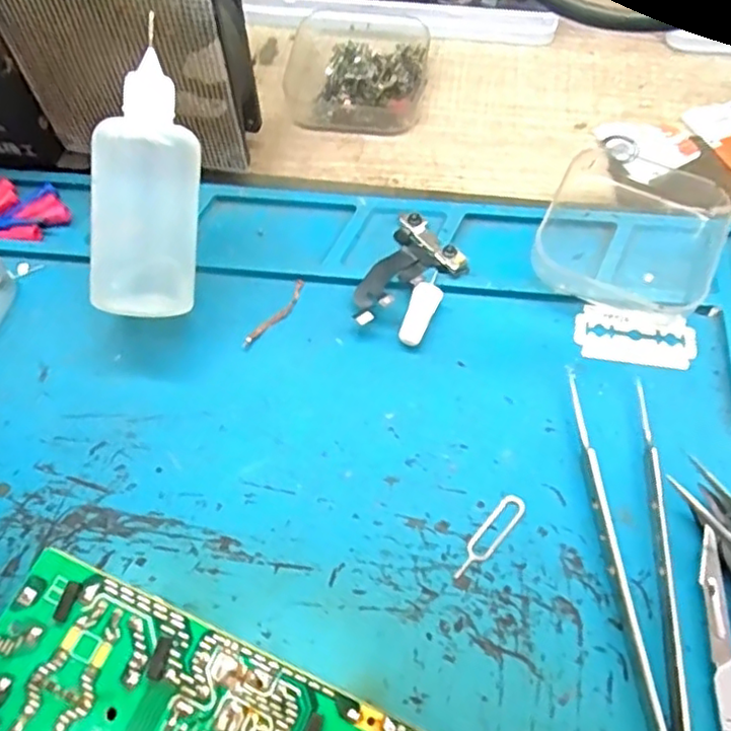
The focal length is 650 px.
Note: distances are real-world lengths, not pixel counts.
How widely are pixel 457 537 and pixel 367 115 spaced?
18.7 centimetres

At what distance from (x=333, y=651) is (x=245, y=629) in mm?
28

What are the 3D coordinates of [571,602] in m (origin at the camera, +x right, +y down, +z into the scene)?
(0.063, 0.073, 0.201)

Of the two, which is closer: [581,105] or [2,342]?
[2,342]

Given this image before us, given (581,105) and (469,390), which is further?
(581,105)

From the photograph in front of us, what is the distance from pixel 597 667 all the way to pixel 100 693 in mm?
139

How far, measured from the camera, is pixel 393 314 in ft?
0.797

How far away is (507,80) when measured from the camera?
0.307 meters

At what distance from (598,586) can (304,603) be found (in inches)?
3.59

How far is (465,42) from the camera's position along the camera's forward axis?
316 millimetres

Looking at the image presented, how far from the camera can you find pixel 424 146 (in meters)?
0.291

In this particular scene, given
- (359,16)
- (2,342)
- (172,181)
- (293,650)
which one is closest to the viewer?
(293,650)

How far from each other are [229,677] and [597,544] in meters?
0.117

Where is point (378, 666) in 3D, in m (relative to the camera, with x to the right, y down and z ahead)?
(0.004, 0.089, 0.195)

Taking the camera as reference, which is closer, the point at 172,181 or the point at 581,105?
the point at 172,181

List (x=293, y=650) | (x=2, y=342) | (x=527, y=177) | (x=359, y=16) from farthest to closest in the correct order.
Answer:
1. (x=359, y=16)
2. (x=527, y=177)
3. (x=2, y=342)
4. (x=293, y=650)

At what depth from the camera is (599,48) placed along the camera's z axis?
310mm

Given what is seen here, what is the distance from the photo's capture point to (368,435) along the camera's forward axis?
227 mm

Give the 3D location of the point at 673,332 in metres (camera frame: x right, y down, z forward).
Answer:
(0.113, -0.012, 0.239)

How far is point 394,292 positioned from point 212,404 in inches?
3.09

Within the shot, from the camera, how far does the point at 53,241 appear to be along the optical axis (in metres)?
0.267

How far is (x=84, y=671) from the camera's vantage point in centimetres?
17.6

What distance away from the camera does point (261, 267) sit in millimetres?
256
